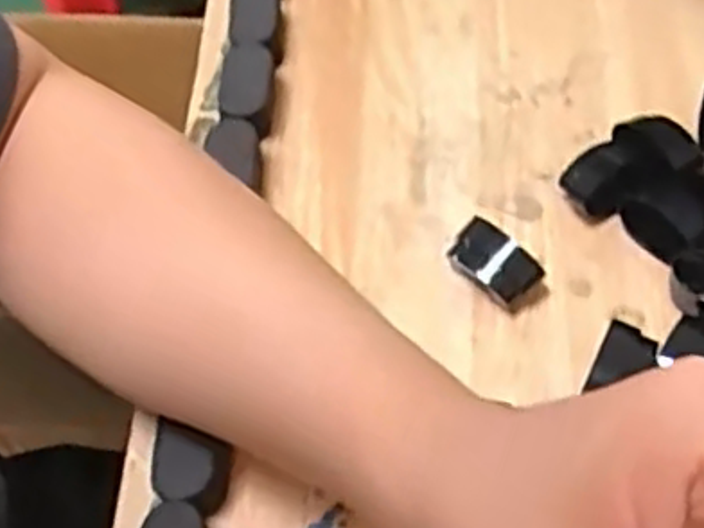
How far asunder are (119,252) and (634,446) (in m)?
0.167

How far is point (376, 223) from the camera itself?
0.401 m

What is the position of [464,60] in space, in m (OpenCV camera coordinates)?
(0.047, -0.085, 0.440)

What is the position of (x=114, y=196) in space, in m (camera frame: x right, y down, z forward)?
(-0.067, -0.019, 0.319)

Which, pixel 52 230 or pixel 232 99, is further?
pixel 232 99

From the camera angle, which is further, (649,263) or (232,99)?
(232,99)

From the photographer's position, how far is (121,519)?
34.5 centimetres

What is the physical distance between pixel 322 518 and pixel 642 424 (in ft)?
0.530

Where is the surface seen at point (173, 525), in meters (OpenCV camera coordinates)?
(-0.051, 0.076, 0.320)

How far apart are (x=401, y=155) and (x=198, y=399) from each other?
149 mm

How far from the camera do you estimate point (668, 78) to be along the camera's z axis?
418 millimetres

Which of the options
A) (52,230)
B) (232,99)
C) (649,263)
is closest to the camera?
(52,230)

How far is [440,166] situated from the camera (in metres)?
0.408

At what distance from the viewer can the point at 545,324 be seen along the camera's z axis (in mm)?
371

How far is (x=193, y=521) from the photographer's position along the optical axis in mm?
321

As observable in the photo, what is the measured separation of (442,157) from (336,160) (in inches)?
1.60

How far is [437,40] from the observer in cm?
45.1

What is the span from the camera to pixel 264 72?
0.424m

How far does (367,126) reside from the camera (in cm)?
41.8

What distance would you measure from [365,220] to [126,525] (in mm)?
136

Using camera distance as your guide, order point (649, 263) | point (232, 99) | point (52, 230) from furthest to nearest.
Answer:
1. point (232, 99)
2. point (649, 263)
3. point (52, 230)

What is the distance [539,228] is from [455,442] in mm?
170
